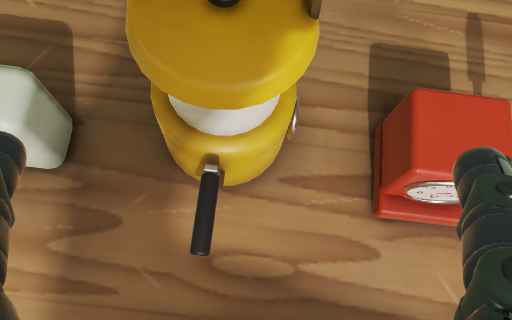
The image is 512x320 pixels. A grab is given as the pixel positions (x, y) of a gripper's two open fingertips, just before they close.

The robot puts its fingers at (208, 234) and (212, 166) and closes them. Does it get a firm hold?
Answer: No

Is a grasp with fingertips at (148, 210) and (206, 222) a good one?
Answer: No

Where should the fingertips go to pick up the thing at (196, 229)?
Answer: [[181, 213], [233, 220]]

